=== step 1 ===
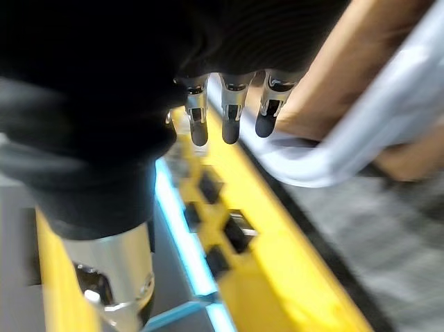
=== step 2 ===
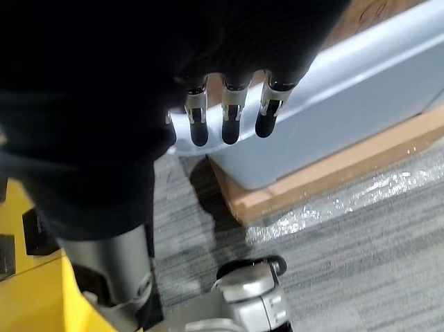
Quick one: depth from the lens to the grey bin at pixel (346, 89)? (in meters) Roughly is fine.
around 0.19 meters
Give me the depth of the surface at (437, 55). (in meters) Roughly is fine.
around 0.20 meters
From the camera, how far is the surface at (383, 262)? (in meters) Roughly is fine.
around 0.49 meters
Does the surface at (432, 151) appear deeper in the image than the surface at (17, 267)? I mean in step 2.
yes
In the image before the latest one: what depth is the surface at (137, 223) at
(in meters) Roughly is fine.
around 0.08 meters
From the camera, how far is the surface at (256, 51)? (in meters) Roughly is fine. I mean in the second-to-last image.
around 0.07 meters
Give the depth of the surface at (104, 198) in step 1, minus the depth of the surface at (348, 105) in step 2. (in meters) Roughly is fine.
-0.16 meters
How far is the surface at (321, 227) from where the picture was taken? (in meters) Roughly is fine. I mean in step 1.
around 0.65 meters
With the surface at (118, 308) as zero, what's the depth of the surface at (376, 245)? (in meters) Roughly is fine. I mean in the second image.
around 0.39 meters
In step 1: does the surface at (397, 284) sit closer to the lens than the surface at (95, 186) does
no
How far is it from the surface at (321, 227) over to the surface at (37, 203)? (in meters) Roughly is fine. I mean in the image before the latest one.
around 0.72 meters
